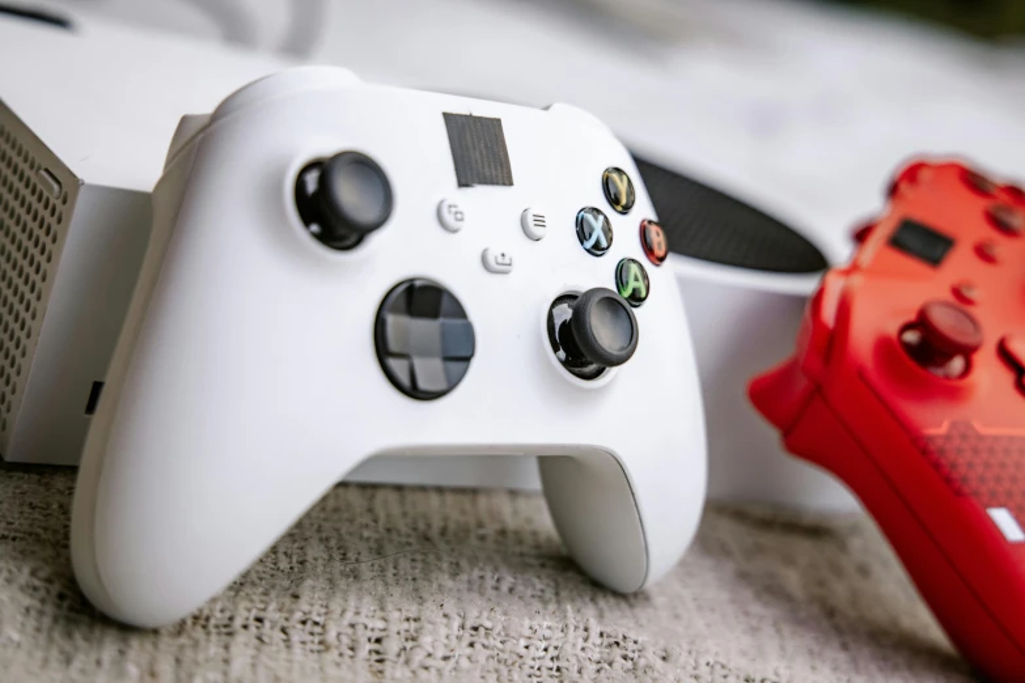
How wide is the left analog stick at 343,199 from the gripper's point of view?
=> roughly 1.8 cm
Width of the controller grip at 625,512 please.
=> roughly 3.8 cm
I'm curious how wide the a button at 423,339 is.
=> roughly 2.6 cm
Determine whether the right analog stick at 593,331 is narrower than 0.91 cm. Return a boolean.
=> false
